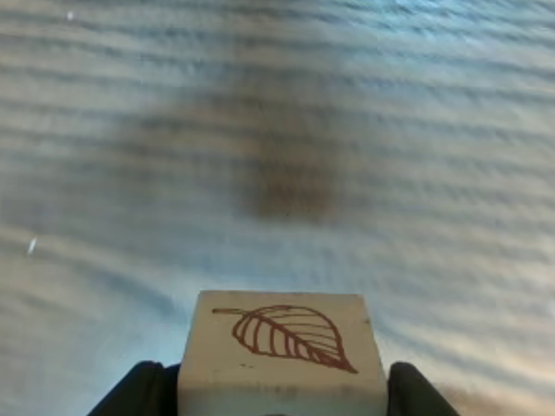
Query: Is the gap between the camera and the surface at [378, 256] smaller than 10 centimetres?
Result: No.
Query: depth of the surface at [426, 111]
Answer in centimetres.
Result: About 14.3 centimetres.
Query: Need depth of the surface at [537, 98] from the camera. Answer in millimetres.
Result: About 142 millimetres.
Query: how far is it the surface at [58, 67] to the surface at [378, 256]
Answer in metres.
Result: About 0.091 metres.
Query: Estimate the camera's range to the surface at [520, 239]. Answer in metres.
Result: About 0.153 metres.
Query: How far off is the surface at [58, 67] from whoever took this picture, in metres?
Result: About 0.140 metres.
